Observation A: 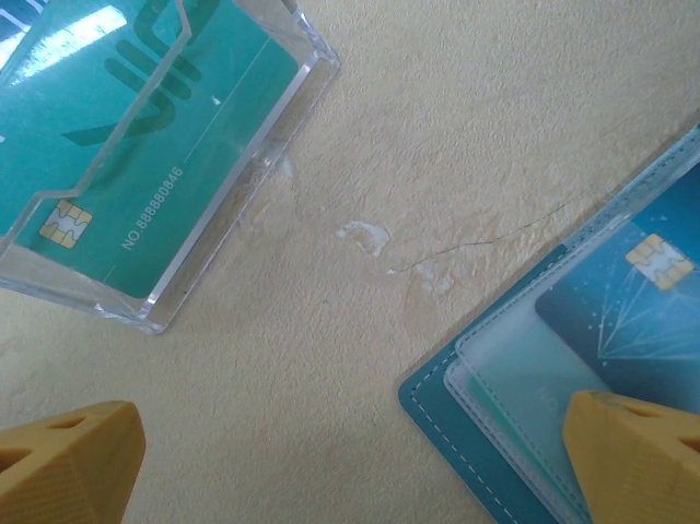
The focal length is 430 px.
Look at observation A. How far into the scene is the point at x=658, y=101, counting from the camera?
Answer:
The depth of the point at x=658, y=101 is 112 millimetres.
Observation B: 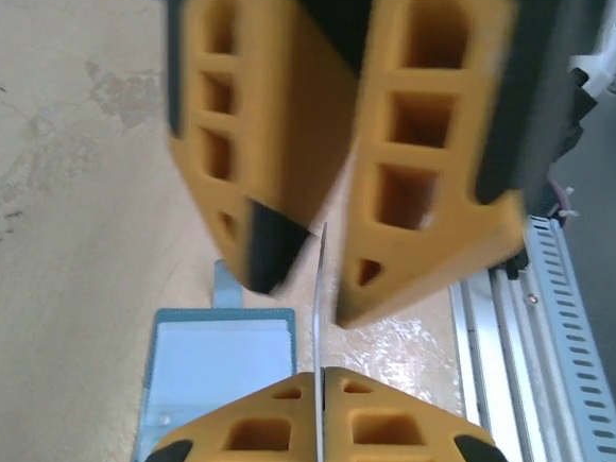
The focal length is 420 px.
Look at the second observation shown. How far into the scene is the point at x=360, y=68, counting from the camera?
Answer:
The point at x=360, y=68 lies at roughly 107 millimetres from the camera.
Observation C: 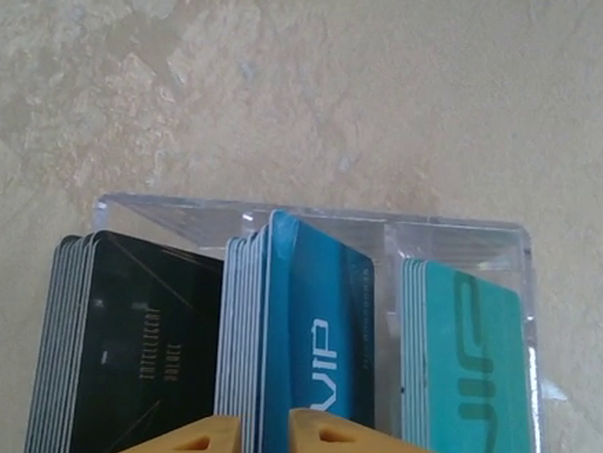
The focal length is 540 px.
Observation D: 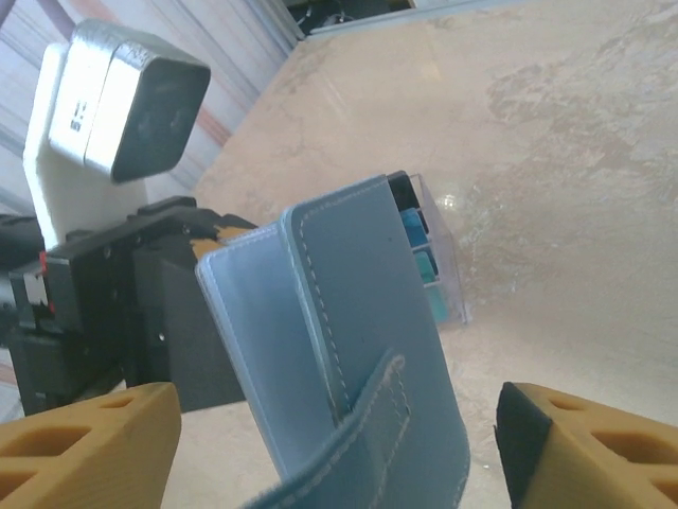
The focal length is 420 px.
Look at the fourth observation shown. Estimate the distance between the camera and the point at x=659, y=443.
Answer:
From where the picture was taken, the point at x=659, y=443 is about 68 millimetres away.
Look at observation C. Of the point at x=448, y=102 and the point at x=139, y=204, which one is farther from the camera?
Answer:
Comparing the point at x=139, y=204 with the point at x=448, y=102, the object at greater depth is the point at x=448, y=102.
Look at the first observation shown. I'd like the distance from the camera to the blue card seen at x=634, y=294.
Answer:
Seen from the camera, the blue card seen at x=634, y=294 lies at a depth of 96 millimetres.
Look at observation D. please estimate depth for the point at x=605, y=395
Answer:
The point at x=605, y=395 has a depth from the camera of 262 millimetres.
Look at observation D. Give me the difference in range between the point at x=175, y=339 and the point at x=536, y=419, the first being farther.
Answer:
The point at x=175, y=339 is more remote from the camera than the point at x=536, y=419 by 60 millimetres.
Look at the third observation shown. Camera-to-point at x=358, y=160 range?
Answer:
The distance from the camera to the point at x=358, y=160 is 188 millimetres.
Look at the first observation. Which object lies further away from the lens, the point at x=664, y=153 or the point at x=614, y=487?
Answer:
As for the point at x=664, y=153 and the point at x=614, y=487, the farther away is the point at x=664, y=153.
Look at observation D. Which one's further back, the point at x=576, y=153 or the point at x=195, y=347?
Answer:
For the point at x=576, y=153 versus the point at x=195, y=347, the deeper object is the point at x=576, y=153.
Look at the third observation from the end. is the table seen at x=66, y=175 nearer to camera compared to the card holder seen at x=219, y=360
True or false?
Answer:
False
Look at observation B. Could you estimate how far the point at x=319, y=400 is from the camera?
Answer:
The point at x=319, y=400 sits 69 millimetres from the camera.
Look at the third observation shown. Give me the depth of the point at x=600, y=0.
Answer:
Measured from the camera, the point at x=600, y=0 is 204 millimetres away.
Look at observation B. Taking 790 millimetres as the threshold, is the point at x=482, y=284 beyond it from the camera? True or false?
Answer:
False
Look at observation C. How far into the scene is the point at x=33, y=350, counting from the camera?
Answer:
From where the picture was taken, the point at x=33, y=350 is about 172 millimetres away.
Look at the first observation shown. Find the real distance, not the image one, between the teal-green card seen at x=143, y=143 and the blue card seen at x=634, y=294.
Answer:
The blue card seen at x=634, y=294 lies at a distance from the teal-green card seen at x=143, y=143 of about 128 millimetres.
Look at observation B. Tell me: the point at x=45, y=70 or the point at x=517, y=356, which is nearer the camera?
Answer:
The point at x=45, y=70 and the point at x=517, y=356 differ in depth, and the closer of them is the point at x=517, y=356.
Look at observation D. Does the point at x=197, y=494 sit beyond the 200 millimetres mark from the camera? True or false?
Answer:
True
